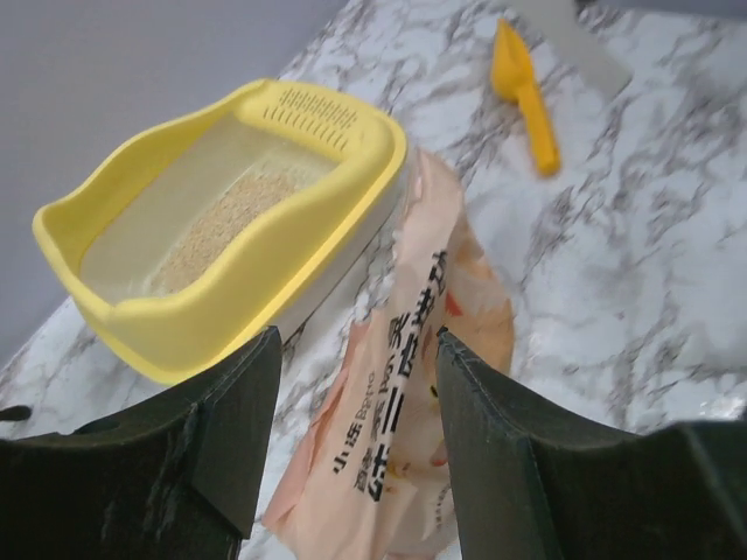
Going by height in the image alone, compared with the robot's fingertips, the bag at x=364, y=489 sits lower.
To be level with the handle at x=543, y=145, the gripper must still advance 35 cm.
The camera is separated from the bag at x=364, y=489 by 23 cm.
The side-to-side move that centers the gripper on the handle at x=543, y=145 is 19 cm right.
